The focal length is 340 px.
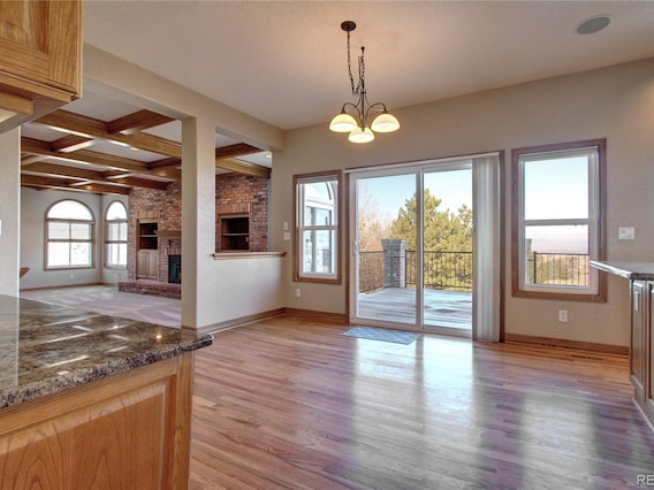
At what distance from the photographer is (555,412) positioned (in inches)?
83.8

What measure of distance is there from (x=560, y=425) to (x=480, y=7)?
9.50 ft

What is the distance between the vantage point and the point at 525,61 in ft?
10.4

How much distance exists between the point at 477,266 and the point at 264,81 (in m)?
3.13

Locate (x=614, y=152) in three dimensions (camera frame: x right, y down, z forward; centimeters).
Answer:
(283, -91, 320)

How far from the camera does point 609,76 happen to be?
10.6ft

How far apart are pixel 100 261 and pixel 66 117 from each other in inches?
269

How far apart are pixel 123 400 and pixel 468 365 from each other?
2.89 metres

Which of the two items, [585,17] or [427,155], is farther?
[427,155]

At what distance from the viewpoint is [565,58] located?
3.10 m

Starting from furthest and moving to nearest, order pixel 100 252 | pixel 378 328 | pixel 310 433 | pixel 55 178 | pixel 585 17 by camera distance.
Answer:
pixel 100 252, pixel 55 178, pixel 378 328, pixel 585 17, pixel 310 433

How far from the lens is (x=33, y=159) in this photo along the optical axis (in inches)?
248

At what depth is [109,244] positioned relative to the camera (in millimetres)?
10033

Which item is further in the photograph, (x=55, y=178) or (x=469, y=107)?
(x=55, y=178)

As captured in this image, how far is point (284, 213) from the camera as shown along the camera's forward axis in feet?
17.3

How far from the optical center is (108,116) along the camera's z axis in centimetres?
456

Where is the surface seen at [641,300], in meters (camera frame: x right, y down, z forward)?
(1.97, 0.35, 2.02)

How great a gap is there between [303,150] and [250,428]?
13.0 feet

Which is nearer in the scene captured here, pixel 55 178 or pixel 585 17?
pixel 585 17

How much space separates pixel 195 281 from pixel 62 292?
20.8ft

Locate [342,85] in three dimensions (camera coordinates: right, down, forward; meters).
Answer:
(0.18, -1.76, 3.75)

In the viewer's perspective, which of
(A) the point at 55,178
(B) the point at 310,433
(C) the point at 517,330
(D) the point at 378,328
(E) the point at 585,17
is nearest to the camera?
(B) the point at 310,433

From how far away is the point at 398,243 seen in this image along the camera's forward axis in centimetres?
451
